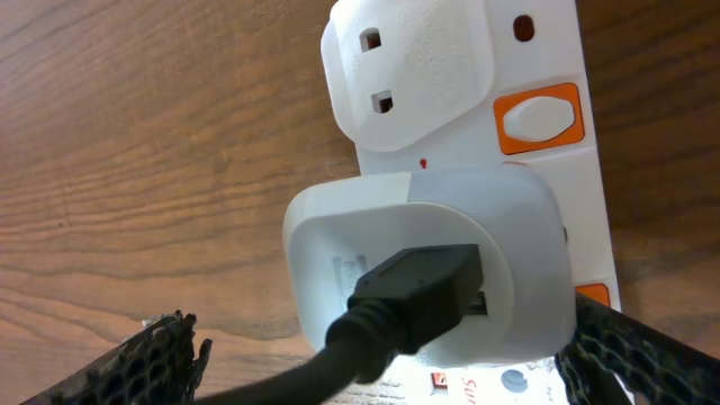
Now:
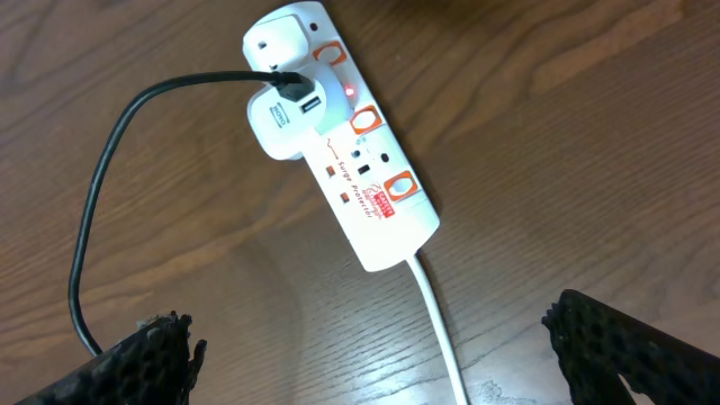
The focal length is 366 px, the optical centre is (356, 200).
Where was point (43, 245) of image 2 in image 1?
[17, 221]
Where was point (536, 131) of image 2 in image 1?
out of view
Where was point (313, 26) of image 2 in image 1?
[523, 25]
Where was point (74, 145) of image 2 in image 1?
[57, 103]
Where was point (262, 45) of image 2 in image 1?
[371, 42]
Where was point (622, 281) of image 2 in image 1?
out of view
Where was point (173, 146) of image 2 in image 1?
[180, 162]
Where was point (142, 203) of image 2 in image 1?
[127, 225]
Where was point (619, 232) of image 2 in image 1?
out of view
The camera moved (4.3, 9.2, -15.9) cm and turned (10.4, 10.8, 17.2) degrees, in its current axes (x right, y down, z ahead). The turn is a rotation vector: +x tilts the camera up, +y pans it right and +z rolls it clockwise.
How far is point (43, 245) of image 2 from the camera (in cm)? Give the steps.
Match in image 1: (17, 221)
Lens distortion: small
Corrected for the turn = (17, 221) rotated by (-10.4, -10.8, -17.2) degrees = (-128, 446)
Disparity in y = 446 − 245 = 201 px
Pixels from centre = 446 − 200 = 246 px
Depth = (focal length × move down − pixels from centre × move ahead) ÷ disparity = (366 × 9.2 − 246 × (-15.9)) ÷ 201 = (3367.2 − (-3911.4)) ÷ 201 = 7278.6 ÷ 201 = 36.2 cm
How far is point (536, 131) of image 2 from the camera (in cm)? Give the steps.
Match in image 1: out of view, so can't triangulate
Depth ≈ 26.3 cm
